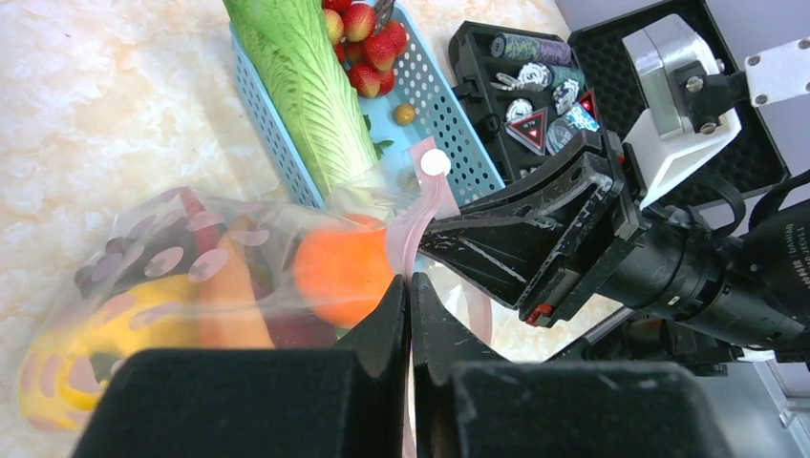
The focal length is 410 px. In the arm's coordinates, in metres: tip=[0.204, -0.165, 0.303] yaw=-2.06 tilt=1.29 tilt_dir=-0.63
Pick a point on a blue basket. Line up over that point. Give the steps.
Blue basket: pixel (423, 90)
Where the gripper would land: (282, 354)
Offset right in the image ≈ 0.121 m
Offset up in the image ≈ 0.310 m
Image right, in the arm's axes = (cos(yaw), sin(yaw)) = (cos(-2.06), sin(-2.06)) = (-0.470, -0.883)
Image up, in the arm's axes = (-sin(yaw), cos(yaw)) = (0.883, -0.470)
Move = offset right * image right + offset up * image up = 0.121 * (-0.470, -0.883) + 0.310 * (0.883, -0.470) = (0.217, -0.253) m
Target = tip + move = (0.204, -0.165) + (0.217, -0.253) = (0.421, -0.418) m
Distance to move = sqrt(0.217^2 + (-0.253)^2) = 0.333 m
Lined up to begin with (within 0.02 m)? 0.333 >= 0.02, so no
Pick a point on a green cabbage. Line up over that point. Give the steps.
Green cabbage: pixel (279, 26)
Where the gripper would land: (282, 354)
Offset right in the image ≈ -0.055 m
Offset up in the image ≈ 0.255 m
Image right, in the arm's axes = (cos(yaw), sin(yaw)) = (cos(-2.06), sin(-2.06)) = (-0.470, -0.883)
Image up, in the arm's axes = (-sin(yaw), cos(yaw)) = (0.883, -0.470)
Move = offset right * image right + offset up * image up = -0.055 * (-0.470, -0.883) + 0.255 * (0.883, -0.470) = (0.251, -0.071) m
Target = tip + move = (0.204, -0.165) + (0.251, -0.071) = (0.455, -0.236) m
Distance to move = sqrt(0.251^2 + (-0.071)^2) = 0.261 m
Lined up to begin with (within 0.02 m)? 0.261 >= 0.02, so no
